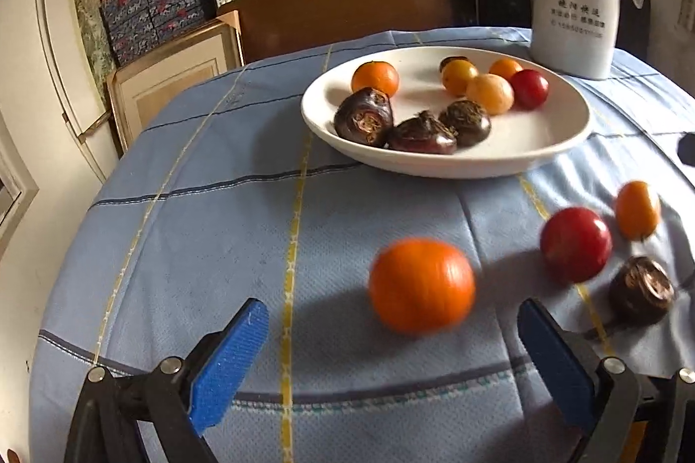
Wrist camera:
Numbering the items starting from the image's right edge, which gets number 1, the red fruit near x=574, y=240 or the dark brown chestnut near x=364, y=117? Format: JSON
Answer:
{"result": "the red fruit"}
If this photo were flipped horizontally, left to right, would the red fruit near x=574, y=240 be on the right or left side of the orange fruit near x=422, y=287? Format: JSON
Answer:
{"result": "left"}
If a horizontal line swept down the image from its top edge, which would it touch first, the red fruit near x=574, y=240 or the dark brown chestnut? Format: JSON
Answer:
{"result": "the dark brown chestnut"}
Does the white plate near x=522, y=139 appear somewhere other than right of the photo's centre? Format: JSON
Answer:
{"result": "no"}
